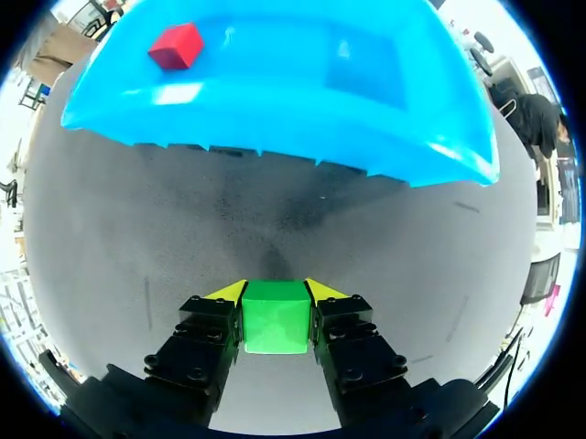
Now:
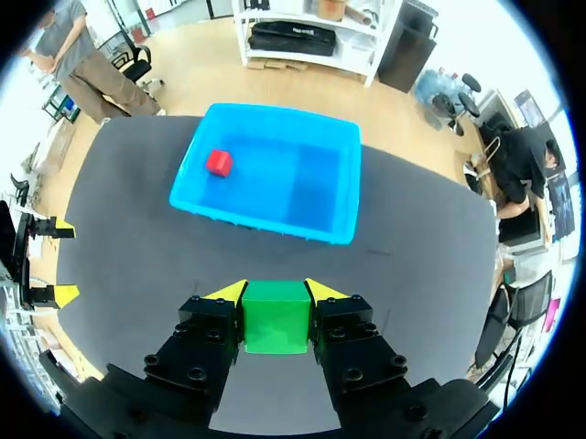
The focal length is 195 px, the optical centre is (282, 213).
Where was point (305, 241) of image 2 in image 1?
[363, 179]
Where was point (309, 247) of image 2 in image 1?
[370, 191]
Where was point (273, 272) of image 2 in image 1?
[295, 251]
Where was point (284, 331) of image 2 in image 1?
moved
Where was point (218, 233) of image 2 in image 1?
[171, 174]
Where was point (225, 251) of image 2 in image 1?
[186, 210]
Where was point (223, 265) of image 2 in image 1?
[185, 242]
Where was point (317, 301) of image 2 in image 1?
on the gripper
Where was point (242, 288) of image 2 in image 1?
on the gripper
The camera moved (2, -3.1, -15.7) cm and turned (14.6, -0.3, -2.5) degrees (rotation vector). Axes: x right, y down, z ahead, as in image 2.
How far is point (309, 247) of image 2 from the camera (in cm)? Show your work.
Same point in image 1: (370, 191)
Lens distortion: too large to triangulate
Depth by eye ≈ 27.2 cm
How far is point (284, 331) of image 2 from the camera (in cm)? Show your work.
Same point in image 1: it moved, so can't triangulate
Depth by eye ≈ 8.6 cm
